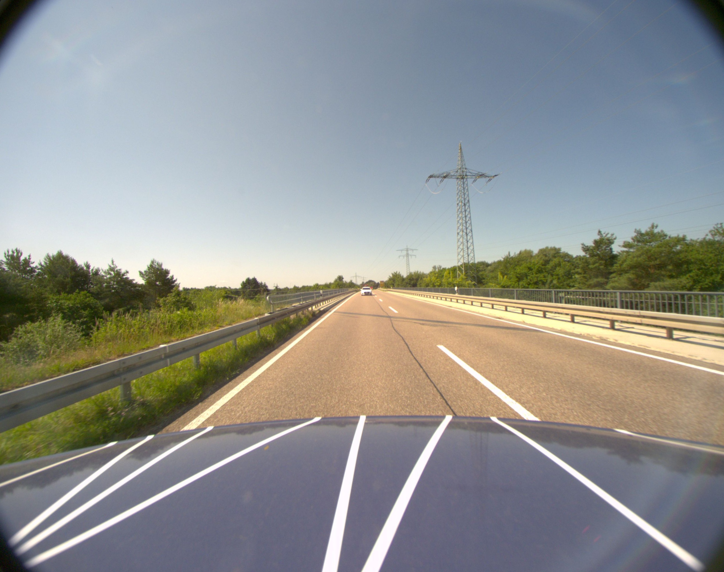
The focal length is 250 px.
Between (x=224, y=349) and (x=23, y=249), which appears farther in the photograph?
(x=23, y=249)

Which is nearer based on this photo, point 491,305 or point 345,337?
point 345,337

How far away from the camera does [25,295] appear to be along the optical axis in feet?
90.0

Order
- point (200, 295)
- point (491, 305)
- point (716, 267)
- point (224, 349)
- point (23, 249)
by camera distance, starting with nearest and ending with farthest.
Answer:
point (224, 349), point (491, 305), point (200, 295), point (716, 267), point (23, 249)

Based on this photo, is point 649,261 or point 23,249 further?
point 23,249

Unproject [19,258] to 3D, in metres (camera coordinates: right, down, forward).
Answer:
(-51.32, -4.55, 37.89)

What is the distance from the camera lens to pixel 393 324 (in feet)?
35.8

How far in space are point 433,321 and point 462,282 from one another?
1237 inches

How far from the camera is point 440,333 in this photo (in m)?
8.57

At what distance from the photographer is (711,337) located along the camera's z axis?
485 centimetres

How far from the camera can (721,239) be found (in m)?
21.4

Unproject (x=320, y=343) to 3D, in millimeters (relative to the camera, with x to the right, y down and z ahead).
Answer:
(-1296, 1644, 7668)

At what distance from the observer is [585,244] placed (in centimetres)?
3570

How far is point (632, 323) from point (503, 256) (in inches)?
2522

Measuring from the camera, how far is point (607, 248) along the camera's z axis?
3482 centimetres

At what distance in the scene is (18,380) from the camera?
16.3 ft

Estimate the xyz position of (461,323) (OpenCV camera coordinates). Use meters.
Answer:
(4.10, 1.46, 10.57)

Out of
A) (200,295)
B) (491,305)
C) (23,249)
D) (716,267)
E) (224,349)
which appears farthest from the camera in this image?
(23,249)

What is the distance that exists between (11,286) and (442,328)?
42823 millimetres

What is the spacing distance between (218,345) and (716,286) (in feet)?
119

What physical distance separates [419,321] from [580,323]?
18.5ft

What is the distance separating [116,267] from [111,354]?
45243 millimetres

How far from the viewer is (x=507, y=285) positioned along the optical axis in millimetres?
33317
